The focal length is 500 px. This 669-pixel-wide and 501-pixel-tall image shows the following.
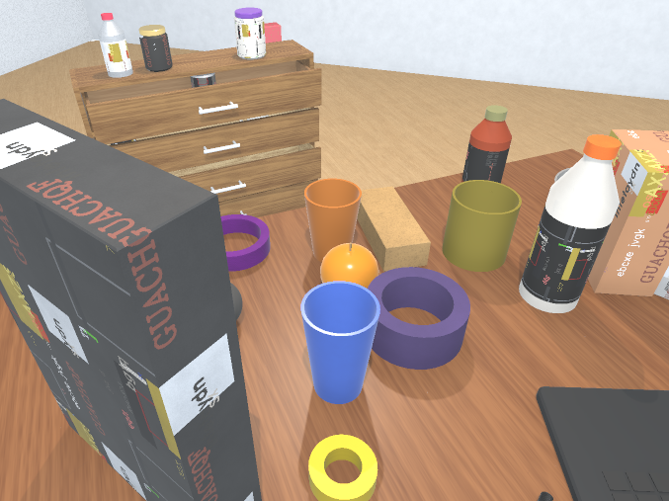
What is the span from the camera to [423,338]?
1.639 feet

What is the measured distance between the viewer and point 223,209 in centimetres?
167.4

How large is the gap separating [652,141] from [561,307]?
0.211 meters

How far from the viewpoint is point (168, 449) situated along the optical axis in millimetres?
287

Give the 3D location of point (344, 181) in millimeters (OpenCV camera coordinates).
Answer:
(13, -89, 651)

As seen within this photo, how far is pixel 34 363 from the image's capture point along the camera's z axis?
1.713ft

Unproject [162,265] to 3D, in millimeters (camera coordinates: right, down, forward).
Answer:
(-74, 6, 214)

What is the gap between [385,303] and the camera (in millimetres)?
580

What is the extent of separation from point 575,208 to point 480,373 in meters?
0.192

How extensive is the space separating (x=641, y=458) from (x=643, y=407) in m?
0.057

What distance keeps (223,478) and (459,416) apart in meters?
0.246

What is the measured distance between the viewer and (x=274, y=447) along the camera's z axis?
453 mm

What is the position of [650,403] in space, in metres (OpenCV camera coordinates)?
(0.297, 0.144, 0.488)

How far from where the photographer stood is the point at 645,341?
567 millimetres

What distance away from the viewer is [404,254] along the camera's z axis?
64.4 centimetres

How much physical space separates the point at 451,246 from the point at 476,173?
0.180 metres

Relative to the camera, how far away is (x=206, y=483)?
31.5 cm

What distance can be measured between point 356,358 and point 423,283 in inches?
6.48
